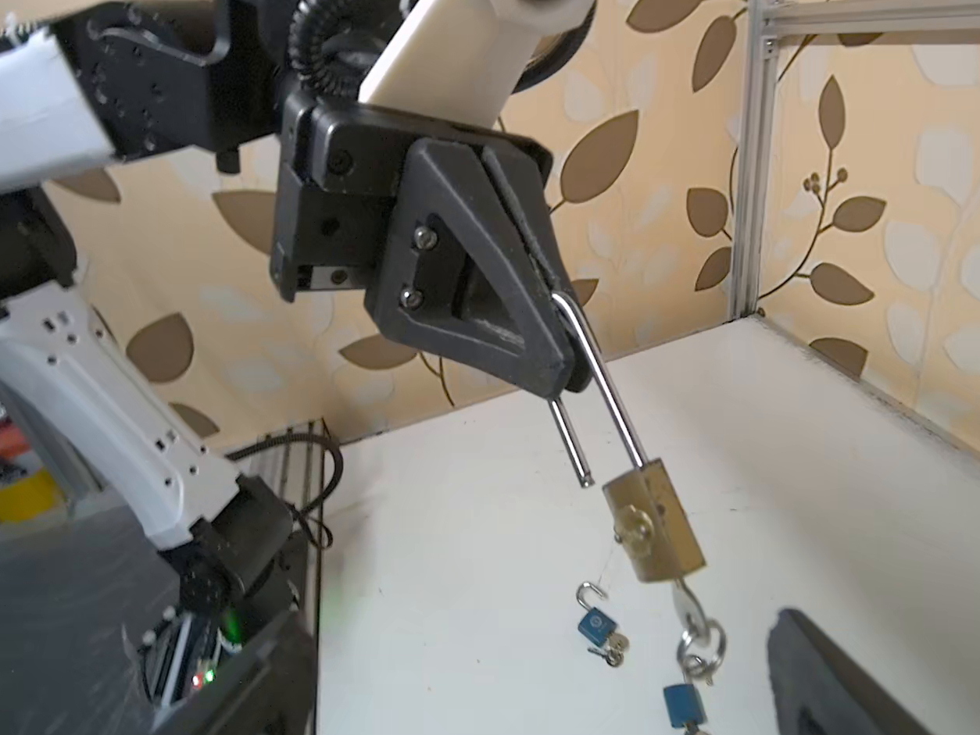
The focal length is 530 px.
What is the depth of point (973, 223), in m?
0.563
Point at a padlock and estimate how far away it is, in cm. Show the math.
Position in the image: (655, 529)
Edge pixels: (618, 542), (685, 510)
Apparent span = √((685 − 618)² + (542 − 510)²) = 74 px
Physical span ≈ 1.9 cm
Depth = focal length × physical span / apparent span = 530 × 1.9 / 74 = 13.6 cm
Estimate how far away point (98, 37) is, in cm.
22.0
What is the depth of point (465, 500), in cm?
61.9
